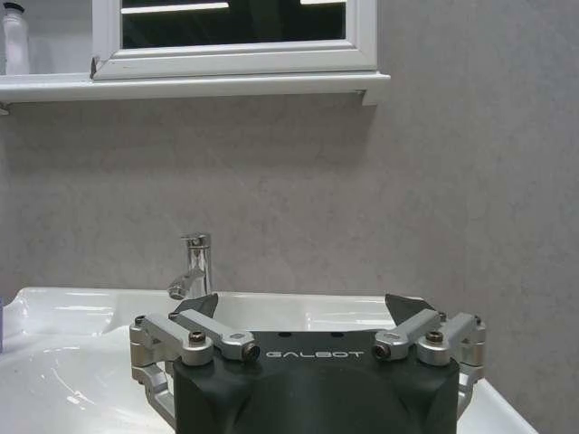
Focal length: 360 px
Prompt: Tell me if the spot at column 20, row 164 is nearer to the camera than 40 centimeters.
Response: No

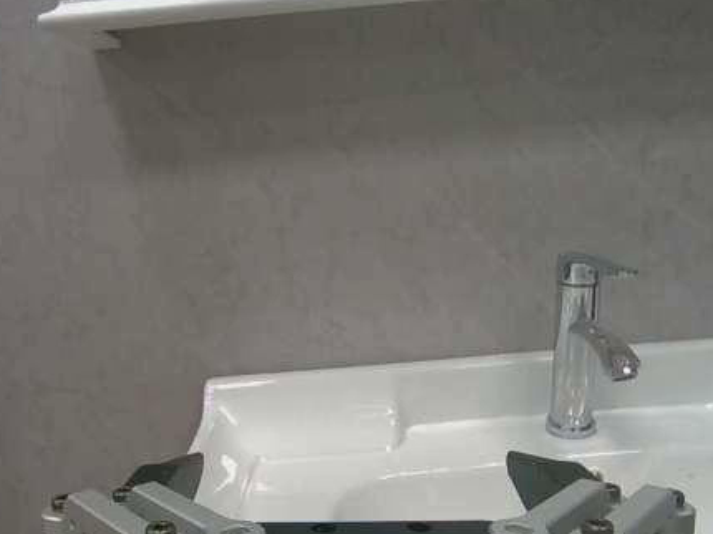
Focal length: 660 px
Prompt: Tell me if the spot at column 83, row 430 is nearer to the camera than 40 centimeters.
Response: No

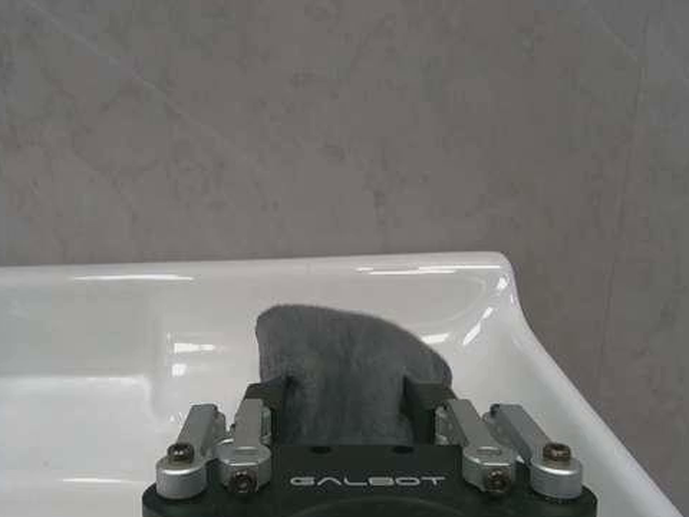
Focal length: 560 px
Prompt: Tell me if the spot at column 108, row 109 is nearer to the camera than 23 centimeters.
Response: No

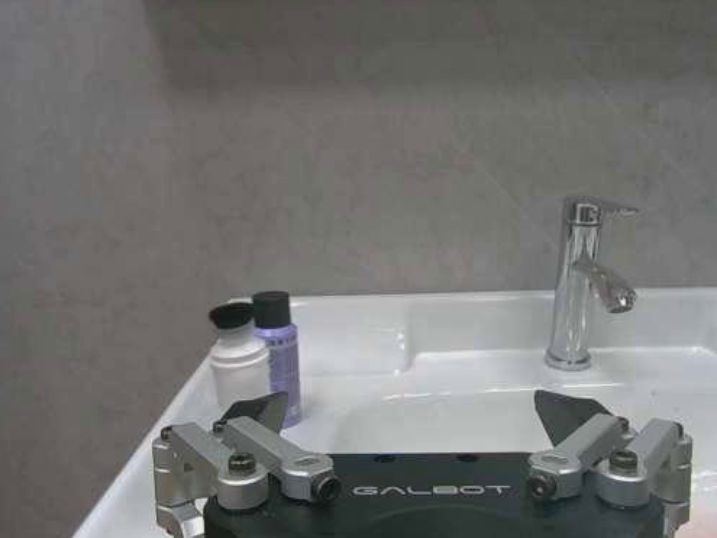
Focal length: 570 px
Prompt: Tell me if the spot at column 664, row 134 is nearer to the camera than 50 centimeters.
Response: No

